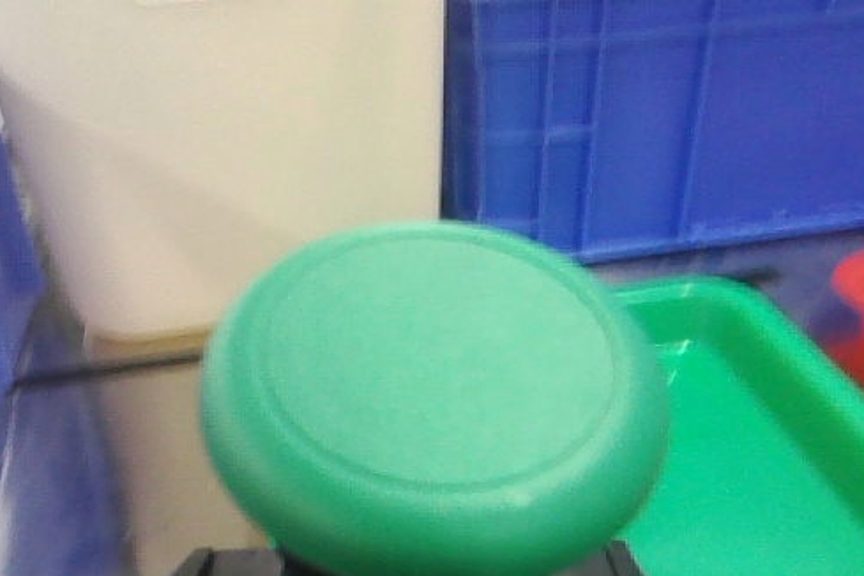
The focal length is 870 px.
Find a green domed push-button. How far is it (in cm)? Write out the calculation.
Pixel: (435, 414)
Edge pixels: (204, 409), (666, 409)
Apparent size = 666 - 204 = 462 px
Actual size ≈ 4.0 cm
Depth = focal length × actual size / apparent size = 870 × 4.0 / 462 = 7.5 cm
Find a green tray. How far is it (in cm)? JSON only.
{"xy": [815, 555], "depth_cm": 34.7}
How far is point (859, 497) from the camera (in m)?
0.362
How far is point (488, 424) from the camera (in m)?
0.071
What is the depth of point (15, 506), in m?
0.403
